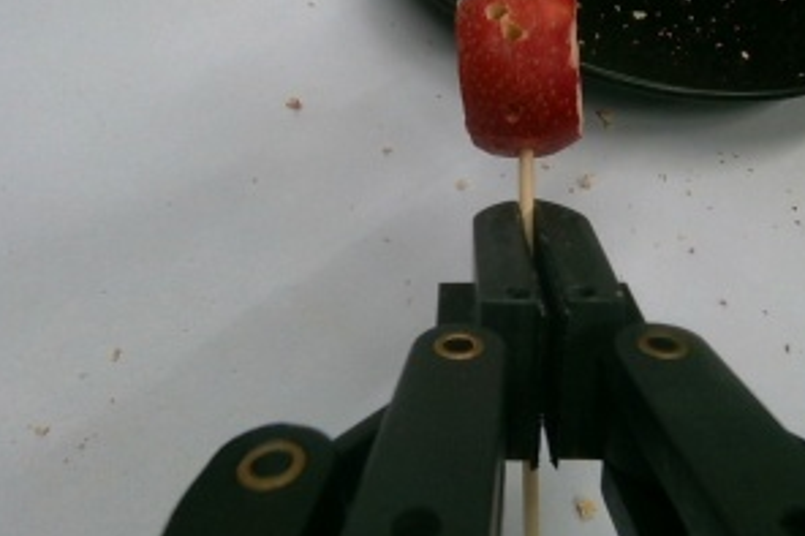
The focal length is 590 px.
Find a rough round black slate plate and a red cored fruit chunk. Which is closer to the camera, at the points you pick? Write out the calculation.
Rough round black slate plate: at (730, 12), depth: about 21.9 cm
Red cored fruit chunk: at (518, 72), depth: about 8.8 cm
Comparison: 8.8 < 21.9
Closer to the camera: red cored fruit chunk
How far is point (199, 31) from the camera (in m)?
0.188
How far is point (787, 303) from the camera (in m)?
0.161
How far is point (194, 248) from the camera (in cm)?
14.6
